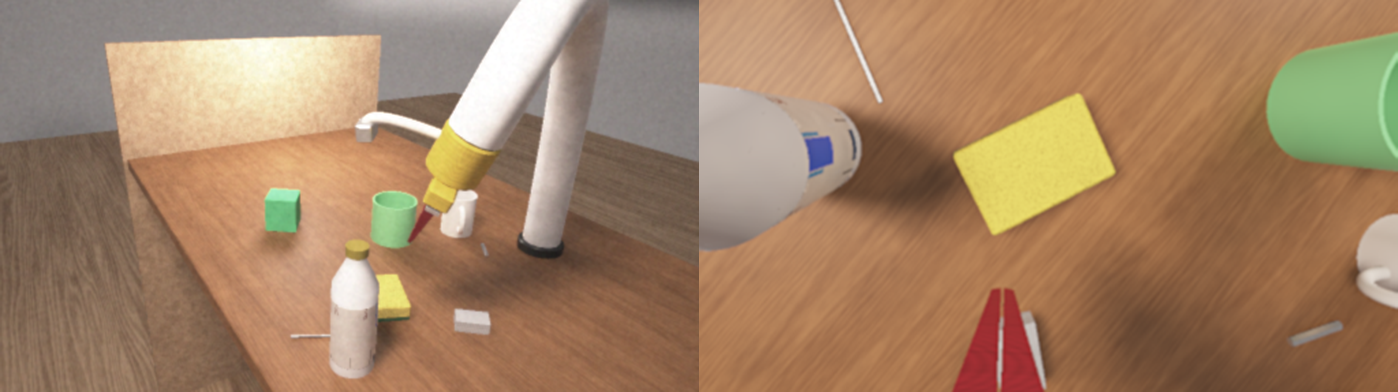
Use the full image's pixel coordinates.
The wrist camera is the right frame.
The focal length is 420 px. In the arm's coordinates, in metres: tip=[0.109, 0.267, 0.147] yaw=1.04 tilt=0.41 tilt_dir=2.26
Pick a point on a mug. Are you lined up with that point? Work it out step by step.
Mug: pixel (1339, 104)
Spot straight below the gripper: (974, 212)
Gap right in the picture ≈ 0.224 m
Gap up in the picture ≈ 0.084 m
Picture right, in the arm's axes = (cos(yaw), sin(yaw)) = (cos(1.04), sin(1.04)) = (0.506, 0.862)
Picture up, in the arm's axes = (-sin(yaw), cos(yaw)) = (-0.862, 0.506)
Move = gap right × picture right + gap up × picture up = 0.224 × (0.506, 0.862) + 0.084 × (-0.862, 0.506) = (0.041, 0.236) m
Goal = tip + move = (0.109, 0.267) + (0.041, 0.236) = (0.150, 0.503) m
Length of the move = √(0.041² + 0.236²) = 0.240 m
Lined up (within 0.02 m)? 0.240 ≥ 0.02, so no
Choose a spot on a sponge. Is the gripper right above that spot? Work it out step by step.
Sponge: pixel (1035, 162)
Spot straight below the gripper: (974, 212)
Gap right in the picture ≈ 0.037 m
Gap up in the picture ≈ 0.039 m
Picture right, in the arm's axes = (cos(yaw), sin(yaw)) = (cos(1.04), sin(1.04)) = (0.506, 0.862)
Picture up, in the arm's axes = (-sin(yaw), cos(yaw)) = (-0.862, 0.506)
Move = gap right × picture right + gap up × picture up = 0.037 × (0.506, 0.862) + 0.039 × (-0.862, 0.506) = (-0.015, 0.052) m
Goal = tip + move = (0.109, 0.267) + (-0.015, 0.052) = (0.094, 0.319) m
Length of the move = √((-0.015)² + 0.052²) = 0.054 m
Lined up (within 0.02 m)? 0.054 ≥ 0.02, so no
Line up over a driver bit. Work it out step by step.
Driver bit: pixel (856, 48)
Spot straight below the gripper: (974, 212)
Gap right in the picture ≈ -0.081 m
Gap up in the picture ≈ 0.110 m
Picture right, in the arm's axes = (cos(yaw), sin(yaw)) = (cos(1.04), sin(1.04)) = (0.506, 0.862)
Picture up, in the arm's axes = (-sin(yaw), cos(yaw)) = (-0.862, 0.506)
Move = gap right × picture right + gap up × picture up = -0.081 × (0.506, 0.862) + 0.110 × (-0.862, 0.506) = (-0.136, -0.014) m
Goal = tip + move = (0.109, 0.267) + (-0.136, -0.014) = (-0.027, 0.253) m
Length of the move = √((-0.136)² + (-0.014)²) = 0.137 m
Already lined up (within 0.02 m)? 0.137 ≥ 0.02, so no
